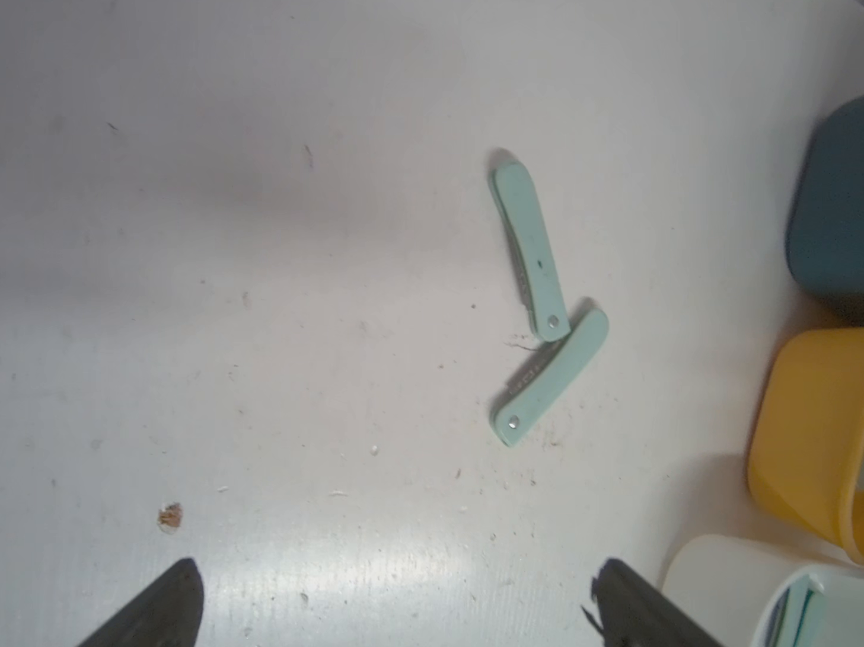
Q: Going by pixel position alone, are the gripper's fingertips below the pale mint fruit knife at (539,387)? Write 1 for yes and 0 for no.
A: 1
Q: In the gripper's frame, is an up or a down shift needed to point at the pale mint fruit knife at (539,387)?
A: Down
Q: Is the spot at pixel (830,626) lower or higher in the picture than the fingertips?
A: Lower
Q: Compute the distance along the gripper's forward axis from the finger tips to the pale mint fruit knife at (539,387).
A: About 140 millimeters
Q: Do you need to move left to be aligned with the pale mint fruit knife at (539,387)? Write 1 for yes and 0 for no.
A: 0
